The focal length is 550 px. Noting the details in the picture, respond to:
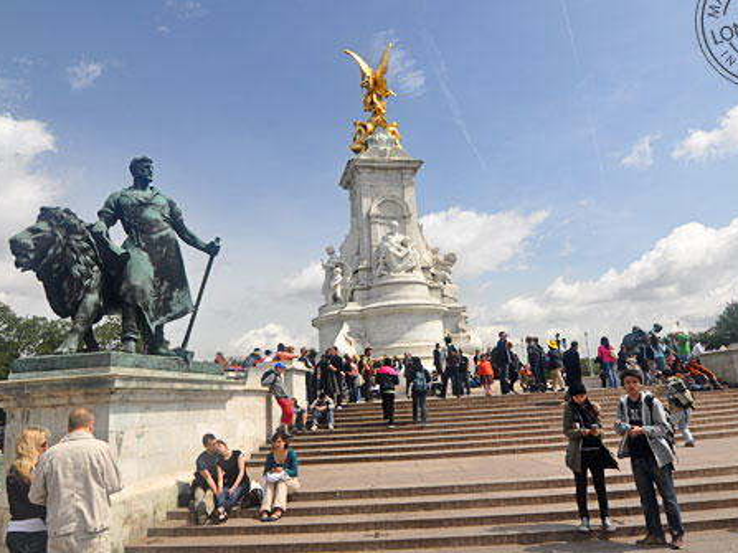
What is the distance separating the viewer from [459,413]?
14.7 meters

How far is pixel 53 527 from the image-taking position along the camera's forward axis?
381 centimetres

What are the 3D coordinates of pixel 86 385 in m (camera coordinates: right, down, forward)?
(-3.37, 1.30, 6.45)

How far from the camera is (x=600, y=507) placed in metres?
6.25

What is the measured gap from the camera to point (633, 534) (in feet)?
20.2

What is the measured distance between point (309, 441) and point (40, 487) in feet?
31.3

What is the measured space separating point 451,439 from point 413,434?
0.90 metres

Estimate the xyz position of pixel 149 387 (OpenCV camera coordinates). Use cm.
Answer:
(-283, 142, 698)

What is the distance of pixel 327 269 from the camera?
28.9 m

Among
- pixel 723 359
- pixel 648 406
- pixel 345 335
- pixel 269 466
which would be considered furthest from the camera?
pixel 345 335

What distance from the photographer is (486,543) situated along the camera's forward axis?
6223 mm

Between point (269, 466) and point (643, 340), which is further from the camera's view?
point (643, 340)

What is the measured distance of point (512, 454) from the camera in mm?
11424

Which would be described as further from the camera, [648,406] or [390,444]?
[390,444]

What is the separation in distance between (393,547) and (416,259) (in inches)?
852

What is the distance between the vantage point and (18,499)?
4.11 m

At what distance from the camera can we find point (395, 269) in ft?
88.2

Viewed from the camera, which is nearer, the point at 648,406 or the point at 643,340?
the point at 648,406

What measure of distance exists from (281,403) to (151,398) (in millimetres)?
5891

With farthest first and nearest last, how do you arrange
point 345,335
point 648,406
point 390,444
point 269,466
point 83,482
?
point 345,335, point 390,444, point 269,466, point 648,406, point 83,482

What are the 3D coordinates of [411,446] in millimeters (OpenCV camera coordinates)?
(920, 3689, 12022)

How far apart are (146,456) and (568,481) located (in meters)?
5.82

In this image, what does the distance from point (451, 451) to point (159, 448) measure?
6.42m
